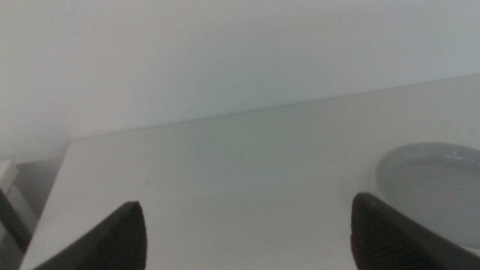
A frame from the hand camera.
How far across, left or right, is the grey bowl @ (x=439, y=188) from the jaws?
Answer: 10.2 in to the right.
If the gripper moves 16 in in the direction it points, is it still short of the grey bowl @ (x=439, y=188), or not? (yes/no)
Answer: No.
